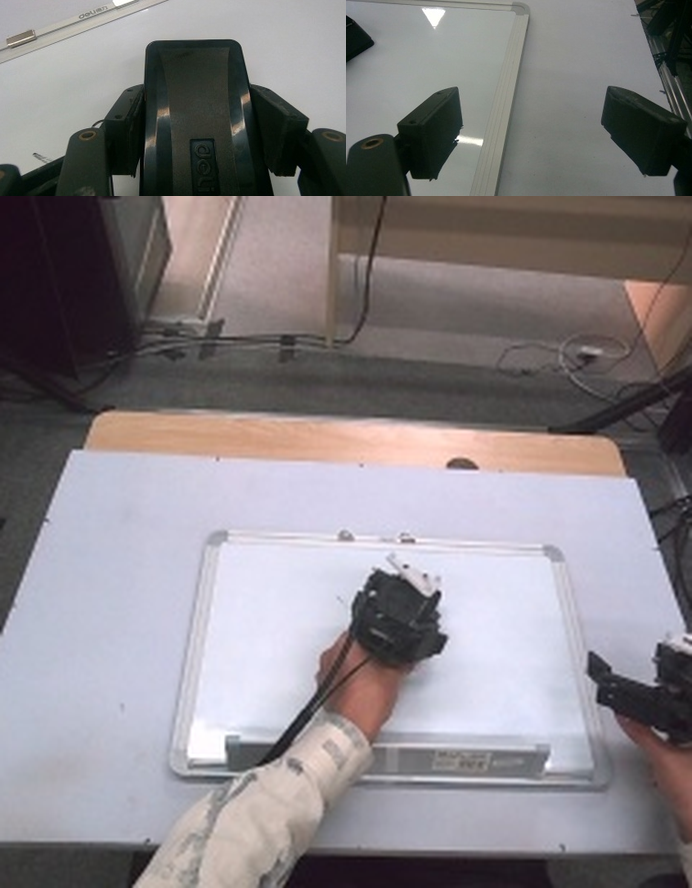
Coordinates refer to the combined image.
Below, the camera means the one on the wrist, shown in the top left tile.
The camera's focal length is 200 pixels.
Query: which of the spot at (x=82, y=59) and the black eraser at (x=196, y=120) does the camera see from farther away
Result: The spot at (x=82, y=59)
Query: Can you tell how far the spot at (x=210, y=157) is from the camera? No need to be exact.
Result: 7 centimeters
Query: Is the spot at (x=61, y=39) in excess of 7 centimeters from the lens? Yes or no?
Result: Yes
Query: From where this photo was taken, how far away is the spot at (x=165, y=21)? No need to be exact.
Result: 15 centimeters
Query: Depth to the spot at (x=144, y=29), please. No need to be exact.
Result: 15 centimeters
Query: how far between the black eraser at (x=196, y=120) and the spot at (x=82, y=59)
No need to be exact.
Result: 10 centimeters
